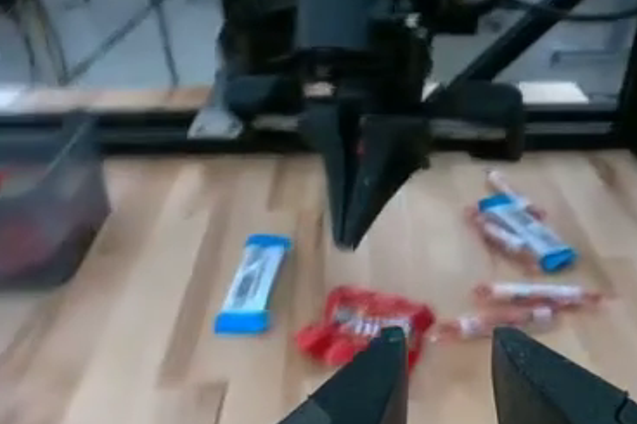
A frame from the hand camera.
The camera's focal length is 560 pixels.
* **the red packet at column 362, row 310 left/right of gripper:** Left.
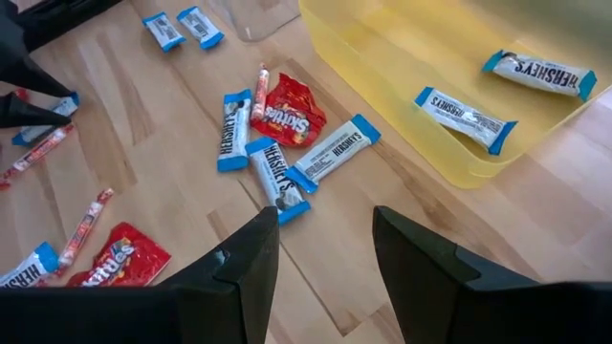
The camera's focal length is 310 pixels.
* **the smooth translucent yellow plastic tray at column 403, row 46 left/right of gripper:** Right.
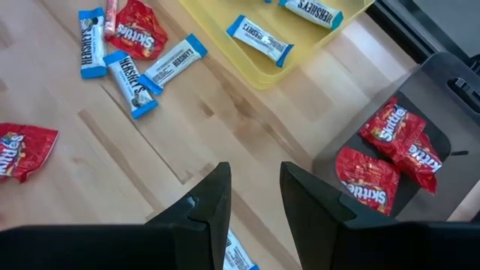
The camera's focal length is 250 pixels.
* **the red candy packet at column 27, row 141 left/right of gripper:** Left.
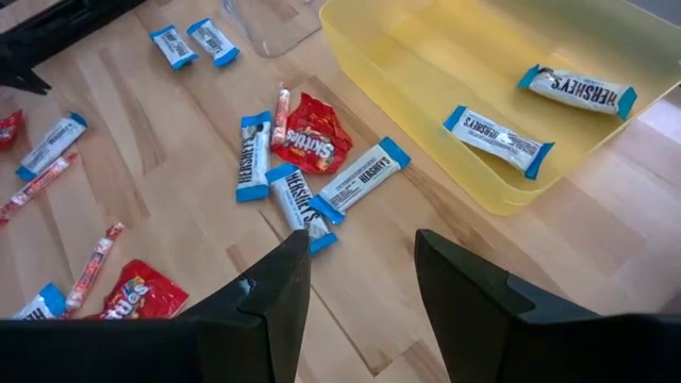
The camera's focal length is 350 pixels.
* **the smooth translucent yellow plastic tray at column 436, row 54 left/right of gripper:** Right.
